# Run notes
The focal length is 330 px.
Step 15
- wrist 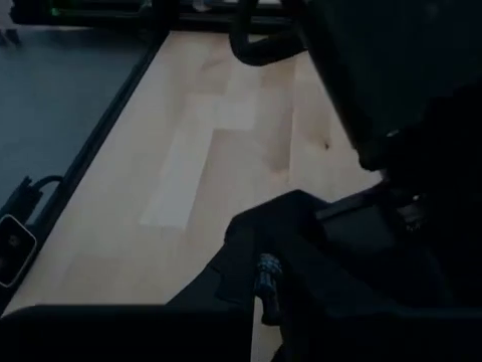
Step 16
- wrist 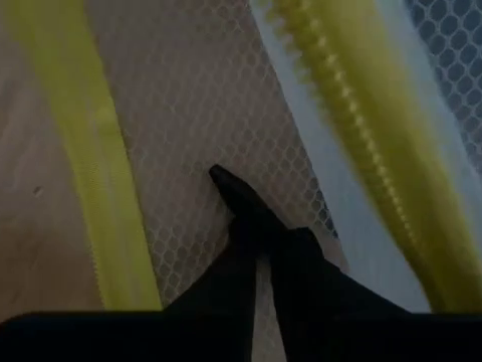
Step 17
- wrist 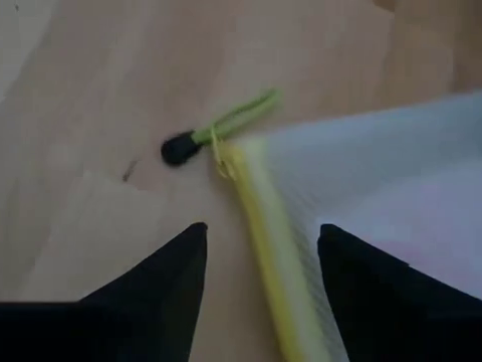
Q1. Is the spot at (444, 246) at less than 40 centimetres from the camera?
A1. yes

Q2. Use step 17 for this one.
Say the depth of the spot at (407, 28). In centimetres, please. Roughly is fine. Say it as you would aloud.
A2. eighteen centimetres

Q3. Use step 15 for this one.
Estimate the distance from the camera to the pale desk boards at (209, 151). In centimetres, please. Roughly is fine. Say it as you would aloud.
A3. thirty-five centimetres

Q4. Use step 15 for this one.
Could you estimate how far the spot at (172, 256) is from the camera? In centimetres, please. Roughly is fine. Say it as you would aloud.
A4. twenty-seven centimetres

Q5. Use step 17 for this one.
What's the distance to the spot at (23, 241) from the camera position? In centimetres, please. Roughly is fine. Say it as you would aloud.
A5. twelve centimetres

